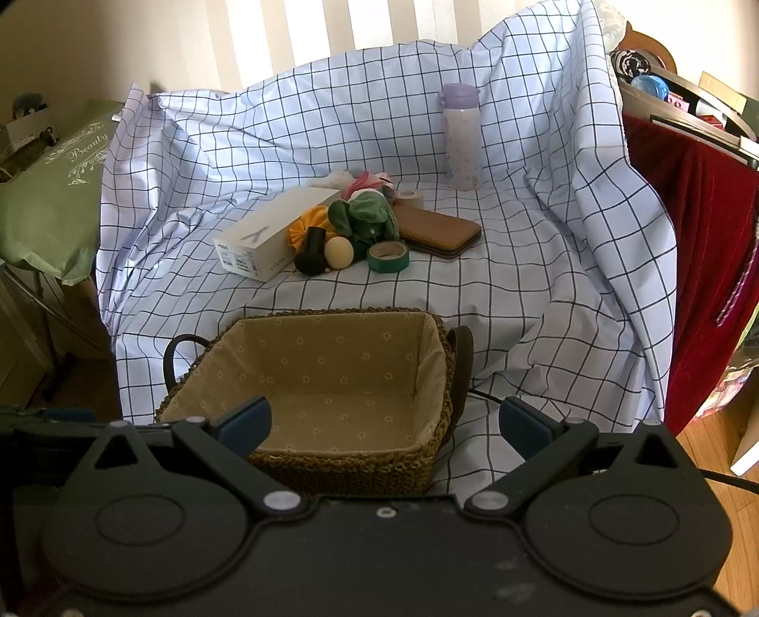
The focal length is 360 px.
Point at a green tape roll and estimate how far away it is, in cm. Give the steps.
Pixel: (385, 257)
Opposite edges: (367, 257), (409, 257)
Apparent size = 409 - 367 = 42 px
True size ~ 4.6 cm
Depth = focal length * true size / apparent size = 360 * 4.6 / 42 = 39.4 cm
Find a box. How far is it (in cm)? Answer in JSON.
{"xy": [254, 247], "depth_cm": 39.3}
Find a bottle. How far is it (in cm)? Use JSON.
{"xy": [459, 99], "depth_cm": 47.6}
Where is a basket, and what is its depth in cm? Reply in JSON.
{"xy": [365, 390], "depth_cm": 37.6}
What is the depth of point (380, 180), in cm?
51.6
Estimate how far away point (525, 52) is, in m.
0.468
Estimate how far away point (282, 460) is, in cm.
20.3
